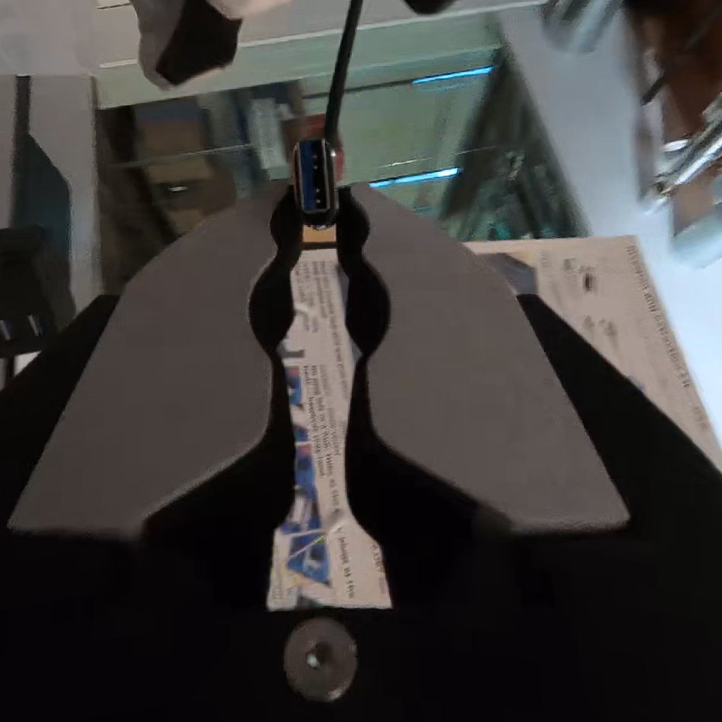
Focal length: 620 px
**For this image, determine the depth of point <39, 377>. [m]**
~0.082 m

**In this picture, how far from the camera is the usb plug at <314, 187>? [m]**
~0.112 m

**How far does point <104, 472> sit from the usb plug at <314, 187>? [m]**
~0.063 m

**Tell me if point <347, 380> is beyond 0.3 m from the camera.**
Yes

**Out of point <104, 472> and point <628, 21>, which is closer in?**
Point <104, 472>

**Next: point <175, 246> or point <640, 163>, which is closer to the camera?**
Point <175, 246>

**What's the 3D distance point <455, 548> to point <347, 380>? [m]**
~0.421 m

